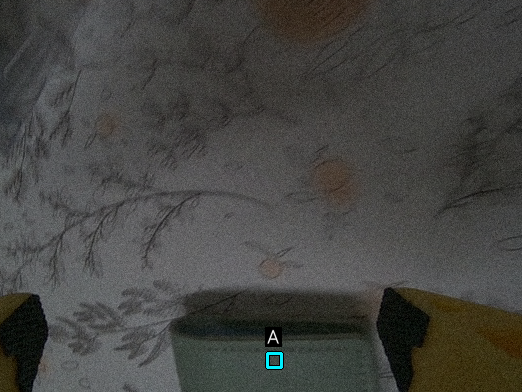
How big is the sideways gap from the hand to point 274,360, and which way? 0.024 m to the right.
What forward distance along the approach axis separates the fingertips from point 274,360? Roughly 0.029 m.
